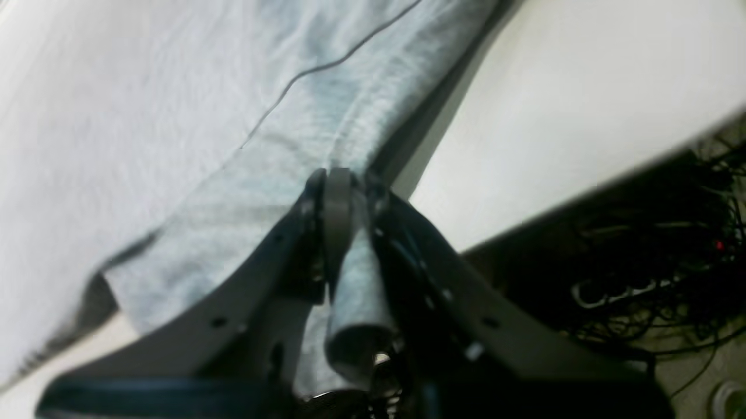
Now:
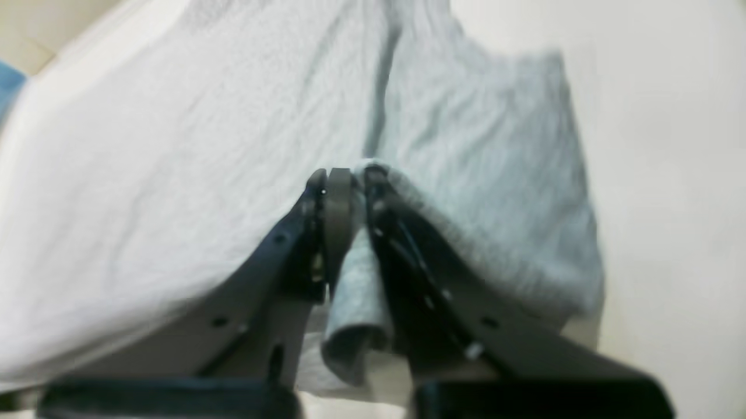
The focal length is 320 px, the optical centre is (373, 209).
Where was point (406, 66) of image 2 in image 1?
out of view
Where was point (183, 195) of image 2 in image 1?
[68, 54]
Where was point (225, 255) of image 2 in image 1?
[116, 85]
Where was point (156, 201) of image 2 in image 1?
[42, 72]
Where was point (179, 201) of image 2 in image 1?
[65, 61]
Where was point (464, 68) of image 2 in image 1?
out of view
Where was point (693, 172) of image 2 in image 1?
out of view
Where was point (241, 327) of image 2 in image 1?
on the gripper
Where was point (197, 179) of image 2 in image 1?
[81, 33]
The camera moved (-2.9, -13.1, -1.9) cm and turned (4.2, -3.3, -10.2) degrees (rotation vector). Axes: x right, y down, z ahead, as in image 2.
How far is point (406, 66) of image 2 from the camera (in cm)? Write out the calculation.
Same point in image 1: out of view, so can't triangulate
Depth by eye ≈ 25.2 cm
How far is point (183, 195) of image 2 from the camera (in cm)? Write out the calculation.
Same point in image 1: (68, 54)
Lens distortion: small
With the camera's turn undone = (68, 54) rotated by (-4.2, 3.3, 10.2) degrees = (138, 43)
Shift in y = 43 - 195 = -152 px
Pixels from centre = 43 - 209 = -166 px
Depth = (focal length × move down - pixels from centre × move ahead) / shift = (320 × (-13.1) - (-166) × (-1.9)) / (-152) = (-4192 - 315.4) / (-152) = -4507.4 / (-152) = 29.7 cm
